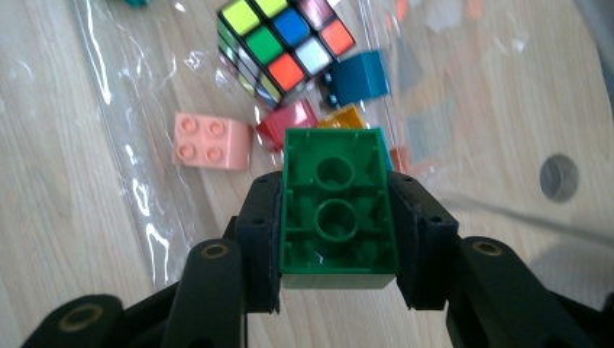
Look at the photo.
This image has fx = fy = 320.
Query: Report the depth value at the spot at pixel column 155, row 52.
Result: 205mm
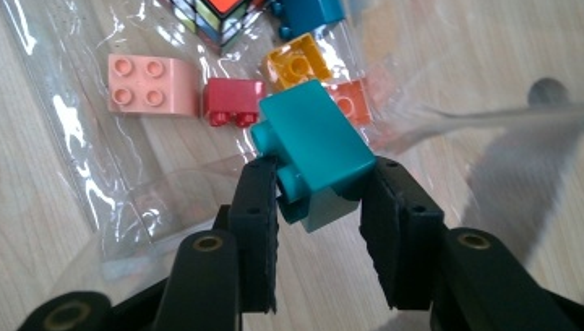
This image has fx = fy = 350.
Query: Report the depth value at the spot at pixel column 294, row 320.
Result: 240mm
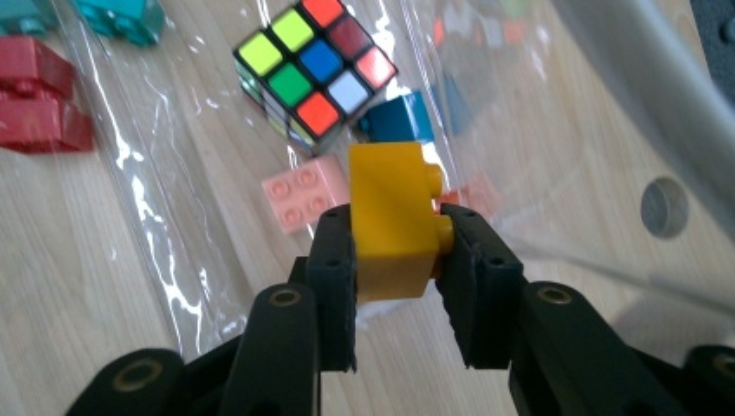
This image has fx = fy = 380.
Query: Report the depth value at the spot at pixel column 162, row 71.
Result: 211mm
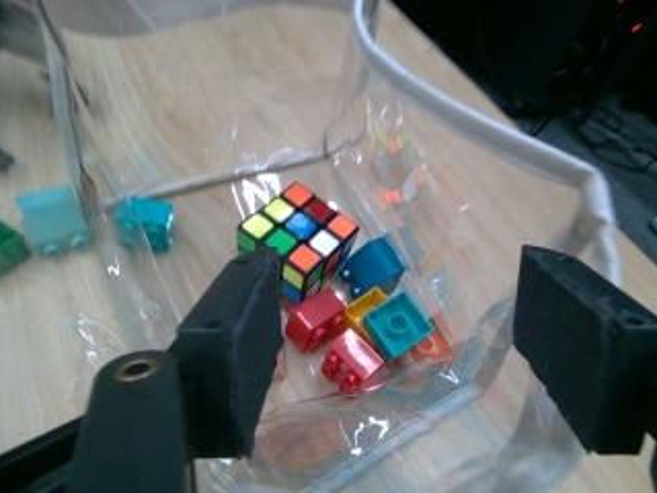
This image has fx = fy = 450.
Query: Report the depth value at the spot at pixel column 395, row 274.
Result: 312mm
